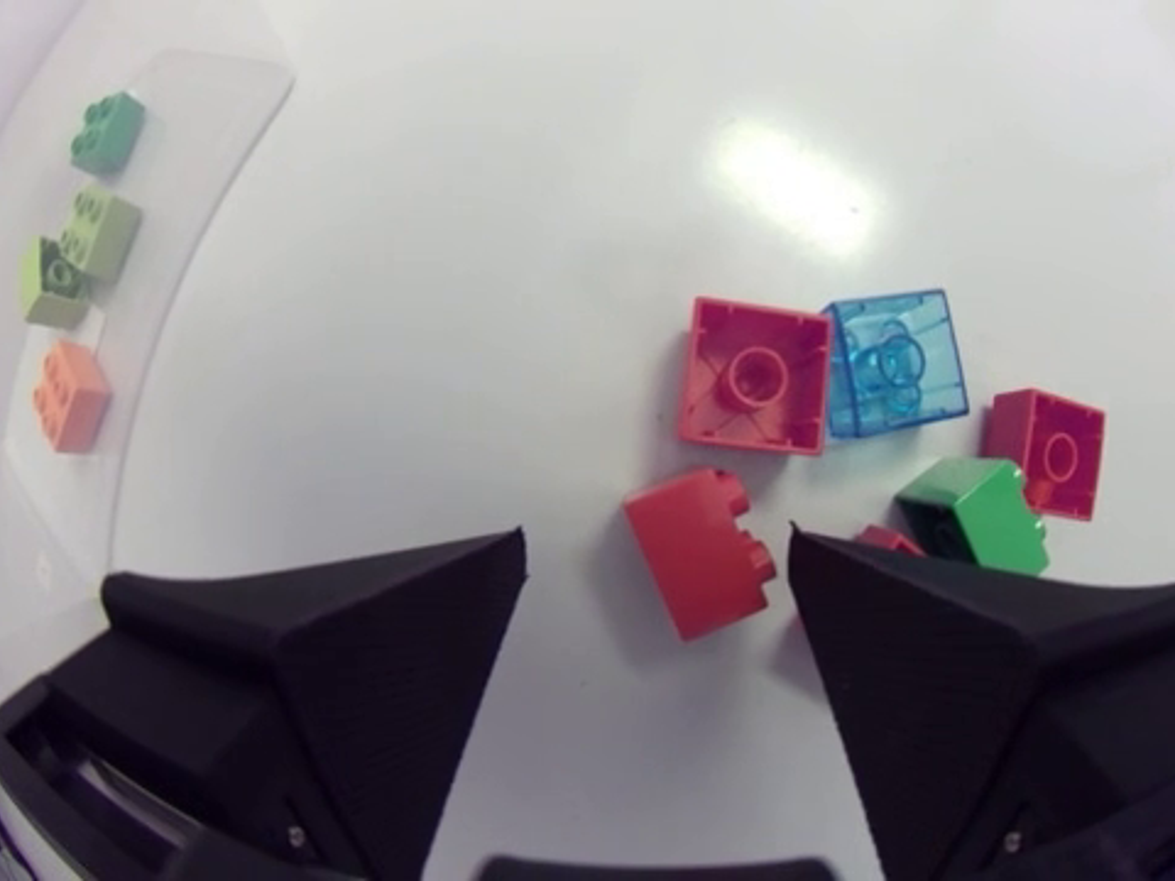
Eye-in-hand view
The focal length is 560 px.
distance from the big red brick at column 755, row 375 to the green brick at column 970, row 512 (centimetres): 6.0
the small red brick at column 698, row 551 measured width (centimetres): 2.1
